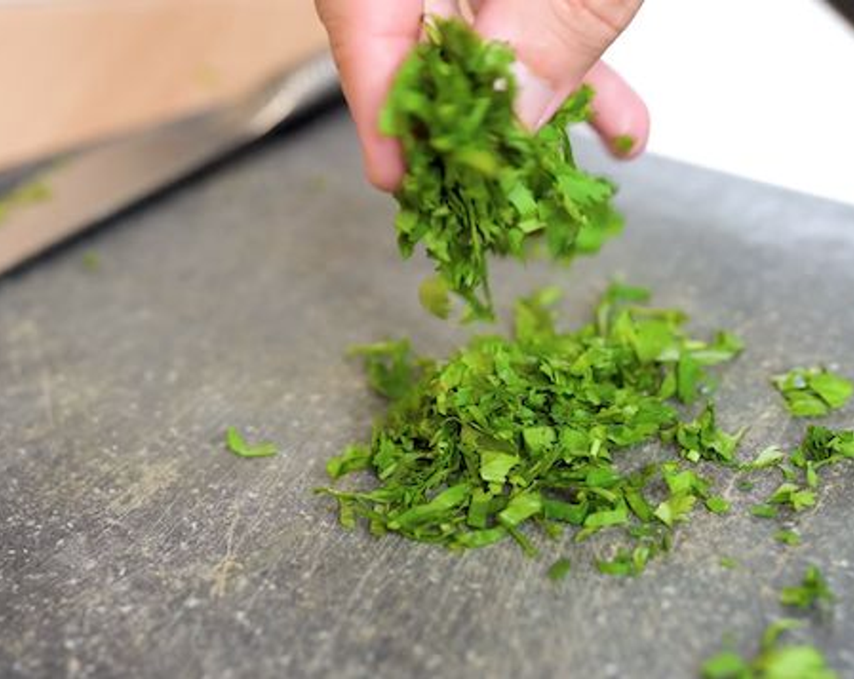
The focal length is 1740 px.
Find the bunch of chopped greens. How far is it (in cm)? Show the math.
Location: (540, 431)
Edge pixels: (329, 472), (739, 349)
Apparent size = sqrt((739 - 329)^2 + (472 - 349)^2) = 428 px
Real size: about 8.8 cm
Distance = focal length * real size / apparent size = 1740 * 8.8 / 428 = 35.8 cm
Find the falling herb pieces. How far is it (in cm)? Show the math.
Location: (485, 167)
Edge pixels: (426, 24), (523, 257)
Apparent size = sqrt((523 - 426)^2 + (257 - 24)^2) = 252 px
Real size: about 4.9 cm
Distance = focal length * real size / apparent size = 1740 * 4.9 / 252 = 33.8 cm
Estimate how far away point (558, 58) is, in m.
0.337
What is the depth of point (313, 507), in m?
0.353
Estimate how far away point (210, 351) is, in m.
0.416
